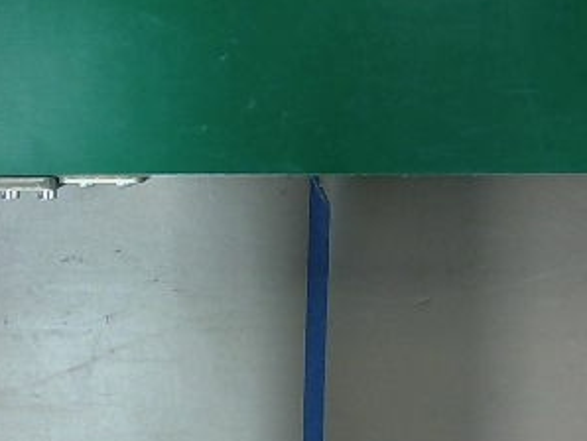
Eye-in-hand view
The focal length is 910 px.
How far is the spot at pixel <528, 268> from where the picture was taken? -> 44.3 centimeters.
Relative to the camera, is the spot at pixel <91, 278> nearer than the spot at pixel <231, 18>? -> No.
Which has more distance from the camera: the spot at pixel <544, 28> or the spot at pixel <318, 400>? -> The spot at pixel <318, 400>.
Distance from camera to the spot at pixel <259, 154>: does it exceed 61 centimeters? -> No.
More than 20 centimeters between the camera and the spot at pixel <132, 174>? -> Yes.
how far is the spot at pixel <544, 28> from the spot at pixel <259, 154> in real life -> 12.2 centimeters.
